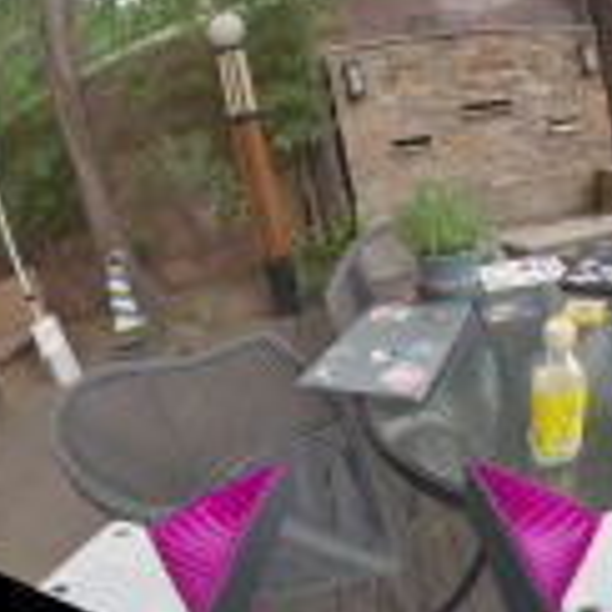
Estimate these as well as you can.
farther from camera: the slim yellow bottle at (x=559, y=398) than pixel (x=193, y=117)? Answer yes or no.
no

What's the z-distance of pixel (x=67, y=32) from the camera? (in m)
2.597 metres

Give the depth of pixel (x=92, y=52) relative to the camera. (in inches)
111.8 inches

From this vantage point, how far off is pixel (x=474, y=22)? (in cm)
280.6 centimetres

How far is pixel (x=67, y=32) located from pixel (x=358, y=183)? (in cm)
285.4 centimetres

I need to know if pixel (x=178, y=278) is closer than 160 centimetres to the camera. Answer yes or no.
no

